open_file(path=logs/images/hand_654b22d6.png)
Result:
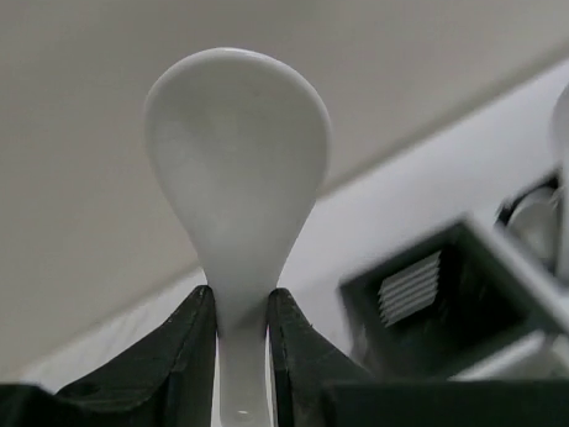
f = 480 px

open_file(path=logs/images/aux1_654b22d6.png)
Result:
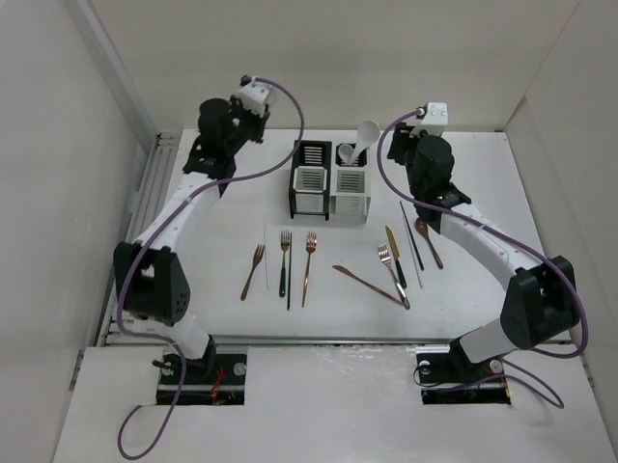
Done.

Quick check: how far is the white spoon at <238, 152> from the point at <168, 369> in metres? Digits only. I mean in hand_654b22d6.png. 0.062
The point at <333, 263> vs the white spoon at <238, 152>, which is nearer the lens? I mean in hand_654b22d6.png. white spoon at <238, 152>
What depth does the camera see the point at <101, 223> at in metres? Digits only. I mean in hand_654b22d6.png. 0.436
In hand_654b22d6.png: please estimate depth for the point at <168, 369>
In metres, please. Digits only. 0.081
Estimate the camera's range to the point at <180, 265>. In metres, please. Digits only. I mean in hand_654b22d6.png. 0.531
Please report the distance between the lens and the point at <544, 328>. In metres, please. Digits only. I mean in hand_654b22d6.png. 0.297
